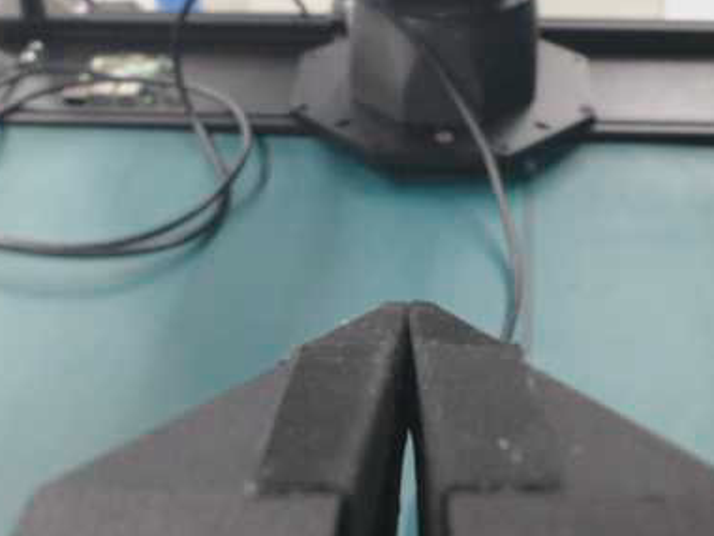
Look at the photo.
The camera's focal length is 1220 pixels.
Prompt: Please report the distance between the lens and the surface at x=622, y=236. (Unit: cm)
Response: I'd say 55.9cm.

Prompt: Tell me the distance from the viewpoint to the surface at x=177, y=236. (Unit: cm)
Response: Somewhere near 56.8cm.

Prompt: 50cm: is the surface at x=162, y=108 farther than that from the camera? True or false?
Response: true

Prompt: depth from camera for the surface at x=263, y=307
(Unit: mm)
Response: Looks like 519mm.

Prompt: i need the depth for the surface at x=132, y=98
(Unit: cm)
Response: 68.8cm or so.

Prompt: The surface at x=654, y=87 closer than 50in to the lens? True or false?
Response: true

